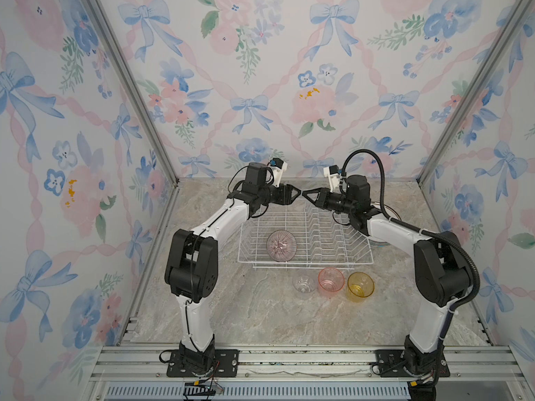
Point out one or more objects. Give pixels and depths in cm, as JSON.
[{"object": "pink glass cup", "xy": [330, 282], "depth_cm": 90.6}, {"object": "aluminium base rail", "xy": [264, 374], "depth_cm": 74.2}]
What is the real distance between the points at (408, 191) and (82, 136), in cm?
122.8
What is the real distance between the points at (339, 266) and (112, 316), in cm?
77.5
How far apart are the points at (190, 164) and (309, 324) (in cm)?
85.7
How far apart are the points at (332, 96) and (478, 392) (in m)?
1.016
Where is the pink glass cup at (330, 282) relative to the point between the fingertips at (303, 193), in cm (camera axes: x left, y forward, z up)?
-9.7, 1.4, -31.3
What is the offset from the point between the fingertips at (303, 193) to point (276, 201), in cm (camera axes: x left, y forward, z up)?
9.0, -4.9, -2.8
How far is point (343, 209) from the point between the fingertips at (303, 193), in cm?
15.6
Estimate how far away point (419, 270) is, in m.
0.538
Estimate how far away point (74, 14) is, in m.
0.683
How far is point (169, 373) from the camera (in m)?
0.735
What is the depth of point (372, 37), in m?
0.818
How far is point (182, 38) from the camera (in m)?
0.814
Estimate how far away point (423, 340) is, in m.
0.625
